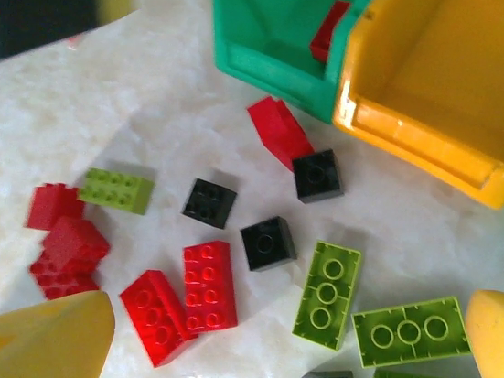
The side offset from the fingertips to the orange-yellow plastic bin at column 425, row 147 works out to three inches right.
Relative to where the jaws point in the wrist view, the green bin at column 271, row 5 is three inches up.
The remaining forward travel before the fingers are even with the orange-yellow plastic bin at column 425, row 147 is five inches.
Relative to the gripper, the green bin at column 271, row 5 is on the left.
Compared with the fingertips, the yellow bin at column 453, row 78 sits off to the side by five inches right.
